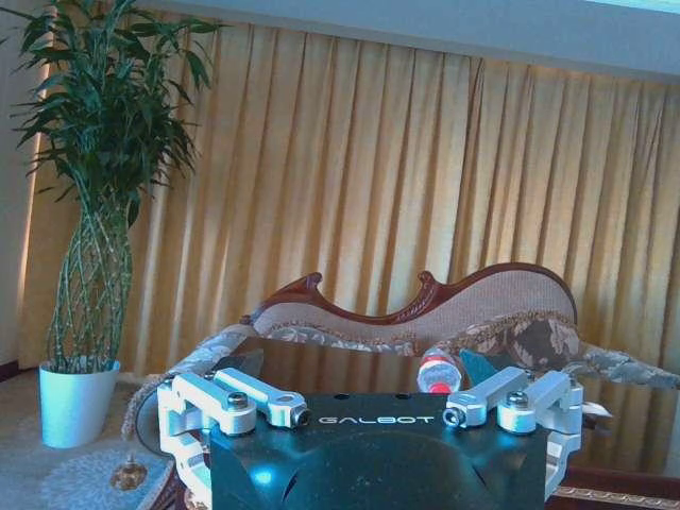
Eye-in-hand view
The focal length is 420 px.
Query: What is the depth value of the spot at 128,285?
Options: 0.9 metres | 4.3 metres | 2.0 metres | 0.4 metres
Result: 2.0 metres
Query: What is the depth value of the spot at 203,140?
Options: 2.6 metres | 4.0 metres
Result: 2.6 metres
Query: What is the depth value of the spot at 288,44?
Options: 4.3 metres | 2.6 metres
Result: 2.6 metres
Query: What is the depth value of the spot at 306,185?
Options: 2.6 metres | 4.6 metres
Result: 2.6 metres
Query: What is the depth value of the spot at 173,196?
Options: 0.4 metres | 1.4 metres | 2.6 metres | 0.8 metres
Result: 2.6 metres
